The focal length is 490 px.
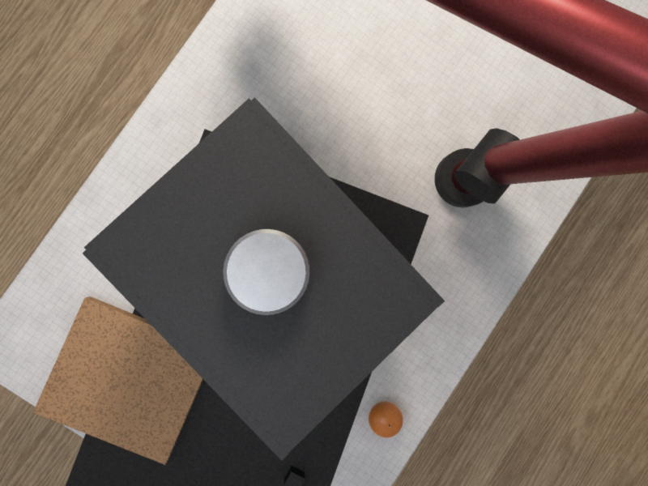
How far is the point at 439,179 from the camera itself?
35.25 inches

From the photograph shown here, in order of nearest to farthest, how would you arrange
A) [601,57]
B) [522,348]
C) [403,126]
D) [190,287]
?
[601,57] → [190,287] → [403,126] → [522,348]

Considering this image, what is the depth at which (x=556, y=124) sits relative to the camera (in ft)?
3.106

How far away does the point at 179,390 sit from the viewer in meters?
0.857

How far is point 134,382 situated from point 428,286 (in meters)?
0.586

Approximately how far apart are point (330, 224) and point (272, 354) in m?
0.149

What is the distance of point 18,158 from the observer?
146.3 centimetres

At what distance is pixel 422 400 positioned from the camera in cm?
91.6

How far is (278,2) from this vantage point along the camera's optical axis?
35.97 inches

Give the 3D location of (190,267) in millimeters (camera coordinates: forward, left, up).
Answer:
(507, 139, -26)

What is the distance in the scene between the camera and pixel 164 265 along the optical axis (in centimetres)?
50.5

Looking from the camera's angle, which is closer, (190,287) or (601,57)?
(601,57)

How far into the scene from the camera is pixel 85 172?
4.842ft

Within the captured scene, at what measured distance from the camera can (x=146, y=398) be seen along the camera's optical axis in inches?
33.58

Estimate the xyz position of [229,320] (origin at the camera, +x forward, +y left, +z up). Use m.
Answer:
(0.509, 0.099, -0.081)

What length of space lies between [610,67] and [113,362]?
831 mm

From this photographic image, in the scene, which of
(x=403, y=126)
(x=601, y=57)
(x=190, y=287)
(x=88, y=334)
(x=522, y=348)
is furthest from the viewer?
(x=522, y=348)

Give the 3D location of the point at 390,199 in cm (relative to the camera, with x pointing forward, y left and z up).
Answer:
(92.0, -12.5, 8.2)

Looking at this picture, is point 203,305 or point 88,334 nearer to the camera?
point 203,305

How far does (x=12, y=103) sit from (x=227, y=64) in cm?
94.7

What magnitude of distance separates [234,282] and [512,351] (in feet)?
4.329

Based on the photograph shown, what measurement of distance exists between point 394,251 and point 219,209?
0.628 feet
